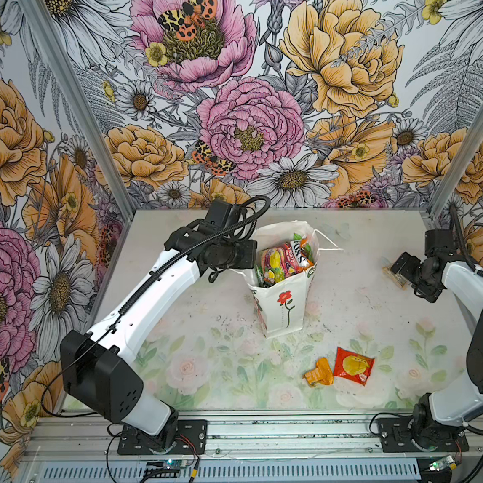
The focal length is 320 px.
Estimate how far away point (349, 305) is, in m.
0.987
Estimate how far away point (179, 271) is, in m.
0.511
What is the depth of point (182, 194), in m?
1.208
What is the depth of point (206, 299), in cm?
98.9
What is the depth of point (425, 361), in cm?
87.8
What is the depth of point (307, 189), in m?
1.201
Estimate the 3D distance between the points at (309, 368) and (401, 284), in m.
0.406
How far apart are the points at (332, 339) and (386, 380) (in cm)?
17.0
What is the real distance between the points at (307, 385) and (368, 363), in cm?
17.3
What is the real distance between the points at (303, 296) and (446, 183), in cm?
75.5
